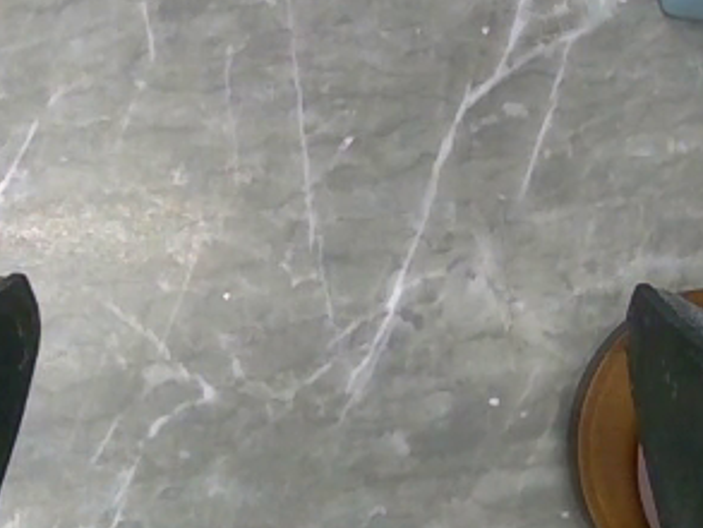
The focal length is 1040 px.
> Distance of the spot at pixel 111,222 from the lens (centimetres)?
It's roughly 33.4 centimetres from the lens.
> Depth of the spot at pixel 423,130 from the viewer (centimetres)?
The camera is 34.8 centimetres from the spot at pixel 423,130.
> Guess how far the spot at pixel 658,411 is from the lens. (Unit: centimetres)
I'd say 13.4 centimetres.
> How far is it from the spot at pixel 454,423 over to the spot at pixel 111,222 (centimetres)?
Estimated: 13.0 centimetres.
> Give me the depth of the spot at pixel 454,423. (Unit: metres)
It's about 0.347 metres away.
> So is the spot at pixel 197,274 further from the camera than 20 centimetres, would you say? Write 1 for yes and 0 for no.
1
